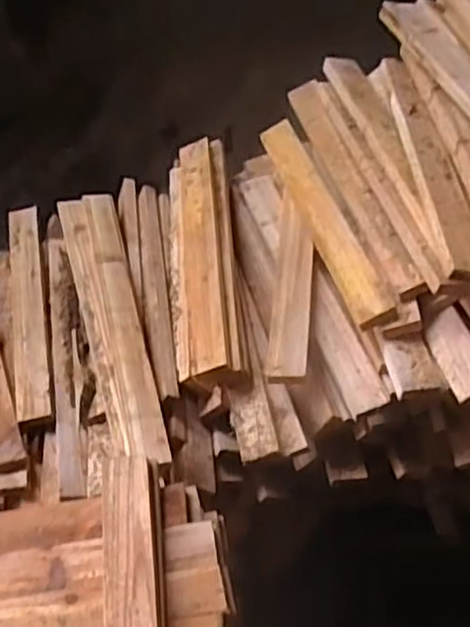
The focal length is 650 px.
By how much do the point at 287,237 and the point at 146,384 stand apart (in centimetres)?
32.5

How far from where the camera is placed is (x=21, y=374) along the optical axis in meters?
0.998

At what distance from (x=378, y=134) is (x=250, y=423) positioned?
0.476 m

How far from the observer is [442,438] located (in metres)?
0.942

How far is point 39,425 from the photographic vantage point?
0.954m

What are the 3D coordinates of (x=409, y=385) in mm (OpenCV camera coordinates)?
(220, 97, 824)

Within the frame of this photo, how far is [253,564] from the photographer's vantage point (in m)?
1.186

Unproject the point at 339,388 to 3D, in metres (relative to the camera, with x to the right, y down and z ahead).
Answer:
(0.141, 0.108, 0.885)

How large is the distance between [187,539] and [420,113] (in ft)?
2.369

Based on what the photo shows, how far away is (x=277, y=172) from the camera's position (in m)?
1.152

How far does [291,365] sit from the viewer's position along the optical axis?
33.95 inches

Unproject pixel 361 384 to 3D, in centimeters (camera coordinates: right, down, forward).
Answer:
(16.9, 10.0, 87.4)

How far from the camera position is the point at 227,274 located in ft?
3.291

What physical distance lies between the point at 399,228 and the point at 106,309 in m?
0.444

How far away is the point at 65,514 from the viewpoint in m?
0.703

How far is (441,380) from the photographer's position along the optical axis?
832 millimetres

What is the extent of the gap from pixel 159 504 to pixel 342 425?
1.028 ft

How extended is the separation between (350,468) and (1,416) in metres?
0.524
